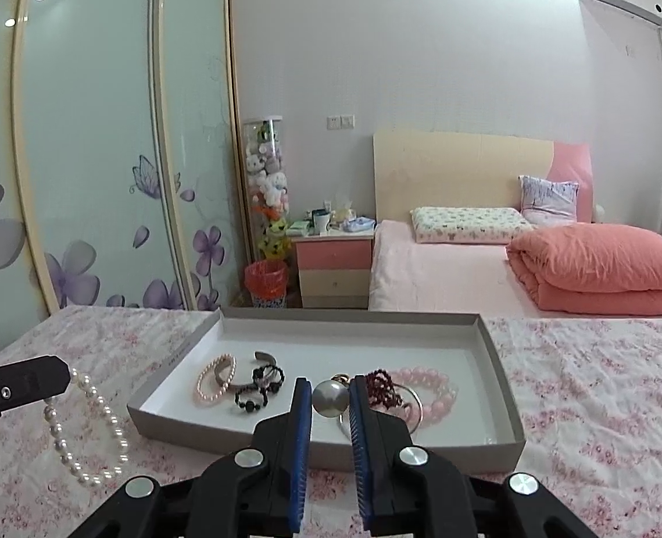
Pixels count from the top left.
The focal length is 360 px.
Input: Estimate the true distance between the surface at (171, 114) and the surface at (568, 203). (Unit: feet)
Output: Approx. 7.5 feet
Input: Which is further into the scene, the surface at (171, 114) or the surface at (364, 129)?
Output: The surface at (364, 129)
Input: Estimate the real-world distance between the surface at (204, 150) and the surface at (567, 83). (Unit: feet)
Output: Approx. 7.7 feet
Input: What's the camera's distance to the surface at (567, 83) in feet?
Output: Approx. 5.8 feet
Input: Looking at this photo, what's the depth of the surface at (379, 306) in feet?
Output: Approx. 4.0 feet
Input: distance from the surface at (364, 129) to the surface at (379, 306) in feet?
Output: Approx. 4.5 feet
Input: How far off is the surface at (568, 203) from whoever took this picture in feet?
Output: Approx. 6.1 feet
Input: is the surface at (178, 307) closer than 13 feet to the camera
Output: Yes
